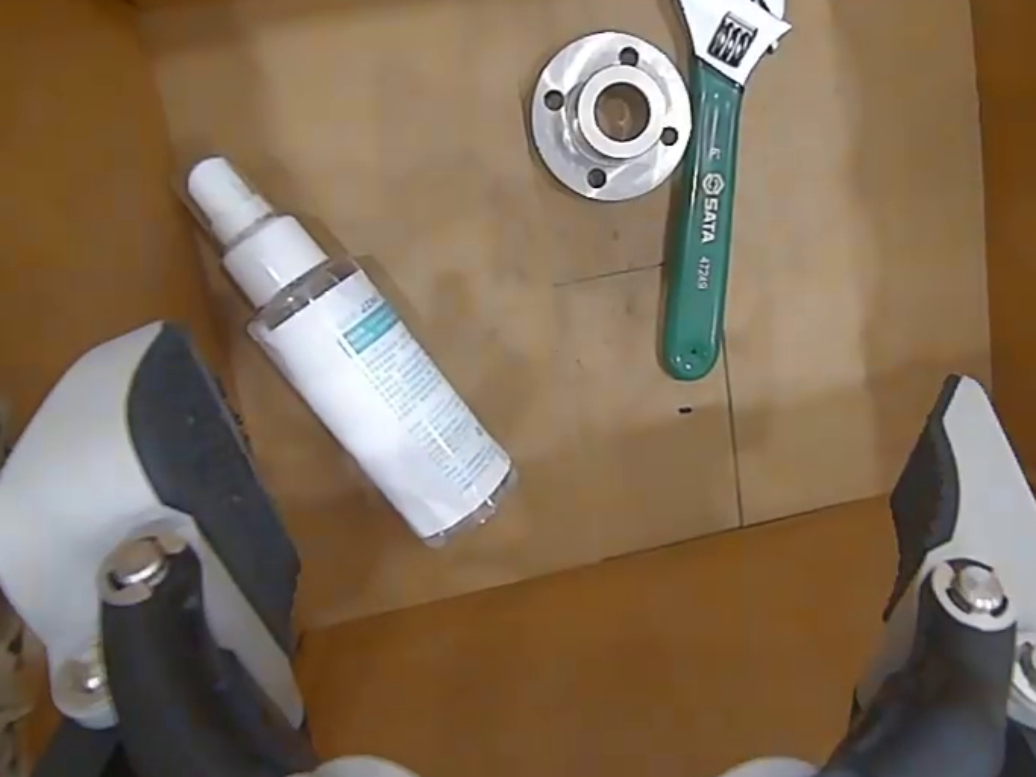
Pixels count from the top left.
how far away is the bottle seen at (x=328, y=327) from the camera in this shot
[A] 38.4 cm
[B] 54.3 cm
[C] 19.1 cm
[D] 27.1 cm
C
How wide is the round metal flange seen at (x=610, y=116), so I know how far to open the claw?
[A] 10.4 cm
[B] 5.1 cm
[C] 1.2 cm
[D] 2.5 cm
B
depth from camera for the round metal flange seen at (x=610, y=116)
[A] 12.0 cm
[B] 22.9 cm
B
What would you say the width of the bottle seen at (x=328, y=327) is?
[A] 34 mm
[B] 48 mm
A
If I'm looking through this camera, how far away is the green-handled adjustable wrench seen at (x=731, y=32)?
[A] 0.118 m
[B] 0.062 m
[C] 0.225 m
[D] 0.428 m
C
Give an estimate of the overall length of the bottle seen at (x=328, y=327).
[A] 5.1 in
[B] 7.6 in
A
